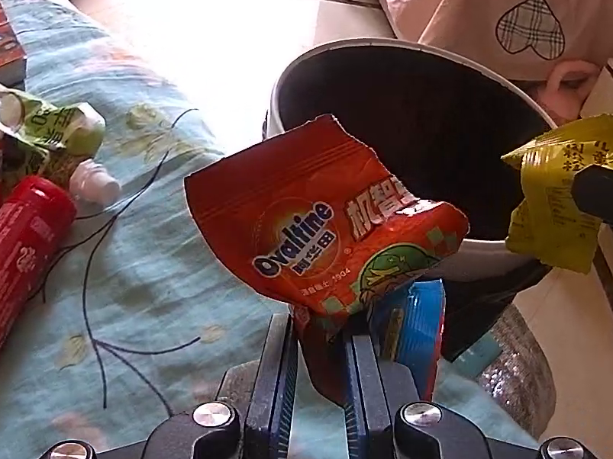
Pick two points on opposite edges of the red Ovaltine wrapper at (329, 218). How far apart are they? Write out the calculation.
Physical size: about 4.7 cm
Opposite edges: (281, 135), (376, 299)
Size in the image = sqrt((376 - 281)^2 + (299 - 135)^2) = 190 px
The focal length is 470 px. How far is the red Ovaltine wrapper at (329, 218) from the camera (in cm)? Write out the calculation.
Distance from the camera = focal length * physical size / size in the image = 470 * 4.7 / 190 = 11.6 cm
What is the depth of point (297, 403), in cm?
17.2
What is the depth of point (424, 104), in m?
0.37
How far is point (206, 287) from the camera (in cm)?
20.0
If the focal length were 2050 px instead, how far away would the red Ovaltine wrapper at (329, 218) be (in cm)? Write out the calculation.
Distance from the camera = focal length * physical size / size in the image = 2050 * 4.7 / 190 = 50.7 cm
